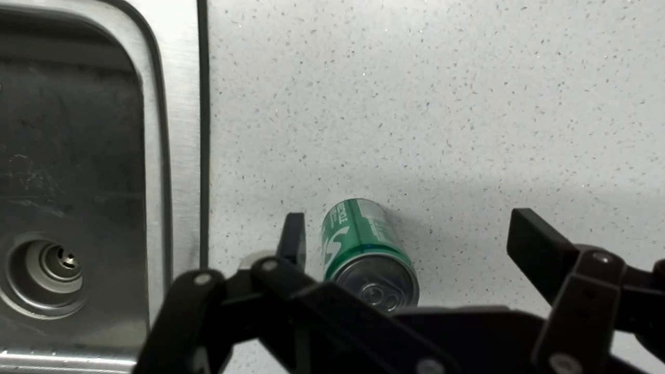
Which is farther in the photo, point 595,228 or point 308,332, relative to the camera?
point 595,228

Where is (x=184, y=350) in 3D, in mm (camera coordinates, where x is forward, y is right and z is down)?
(83, -33, 35)

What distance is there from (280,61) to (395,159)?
11.7cm

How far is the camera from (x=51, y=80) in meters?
0.39

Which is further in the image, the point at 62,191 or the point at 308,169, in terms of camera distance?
the point at 62,191

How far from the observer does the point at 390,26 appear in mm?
279

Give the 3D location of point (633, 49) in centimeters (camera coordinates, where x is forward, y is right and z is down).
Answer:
(29.1, 22.8, -10.6)

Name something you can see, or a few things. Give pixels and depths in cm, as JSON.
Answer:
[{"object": "can", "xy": [358, 229], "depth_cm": 23.9}]

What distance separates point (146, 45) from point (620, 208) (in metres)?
0.40

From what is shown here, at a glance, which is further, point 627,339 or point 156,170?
point 627,339

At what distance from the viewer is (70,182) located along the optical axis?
42.3 cm

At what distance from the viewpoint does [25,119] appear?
40.2 centimetres

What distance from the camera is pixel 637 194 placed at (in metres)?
0.32

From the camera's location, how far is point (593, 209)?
327mm

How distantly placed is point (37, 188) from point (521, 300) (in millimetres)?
517

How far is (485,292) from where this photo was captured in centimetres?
34.5

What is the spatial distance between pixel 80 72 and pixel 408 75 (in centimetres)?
33.4

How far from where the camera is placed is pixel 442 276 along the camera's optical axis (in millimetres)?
338
